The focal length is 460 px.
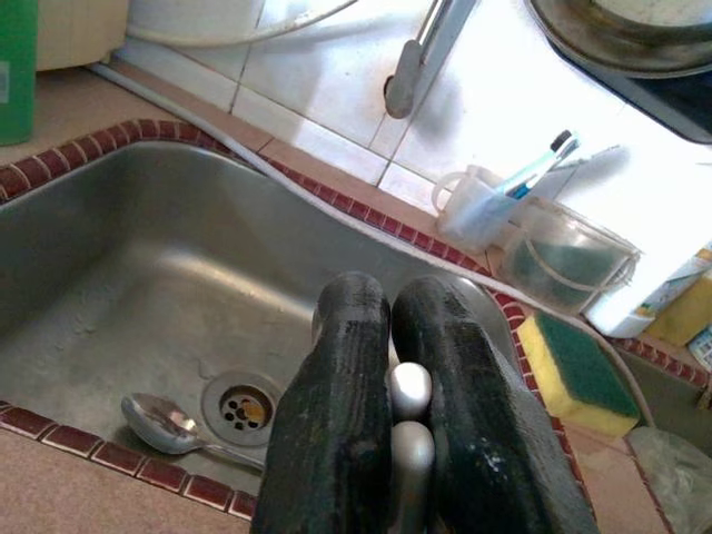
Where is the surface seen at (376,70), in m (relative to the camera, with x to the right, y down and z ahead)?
(0.021, -0.205, 0.469)

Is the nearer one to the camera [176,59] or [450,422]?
[450,422]

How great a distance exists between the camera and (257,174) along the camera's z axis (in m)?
0.443

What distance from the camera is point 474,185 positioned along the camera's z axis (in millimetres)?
462

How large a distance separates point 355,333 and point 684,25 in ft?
1.397

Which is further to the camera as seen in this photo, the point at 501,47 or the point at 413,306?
the point at 501,47

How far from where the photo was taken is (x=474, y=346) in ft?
0.229

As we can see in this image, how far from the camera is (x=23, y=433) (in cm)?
17.2

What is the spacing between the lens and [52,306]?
354 millimetres

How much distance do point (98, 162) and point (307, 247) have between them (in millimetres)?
207

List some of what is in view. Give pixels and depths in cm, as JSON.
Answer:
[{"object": "loose spoon", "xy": [168, 423], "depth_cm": 34.8}, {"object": "thin silver metal handle", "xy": [408, 427], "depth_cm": 6.4}]

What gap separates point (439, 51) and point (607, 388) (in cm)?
35.2

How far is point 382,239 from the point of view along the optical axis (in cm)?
45.1

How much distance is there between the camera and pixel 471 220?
47.5cm

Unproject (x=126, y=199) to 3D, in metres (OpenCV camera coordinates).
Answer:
(-0.207, -0.059, 0.401)

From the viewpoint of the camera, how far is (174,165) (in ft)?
1.388

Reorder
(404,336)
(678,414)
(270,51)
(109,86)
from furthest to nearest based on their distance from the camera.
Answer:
(678,414)
(270,51)
(109,86)
(404,336)

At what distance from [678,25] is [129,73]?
0.501 metres
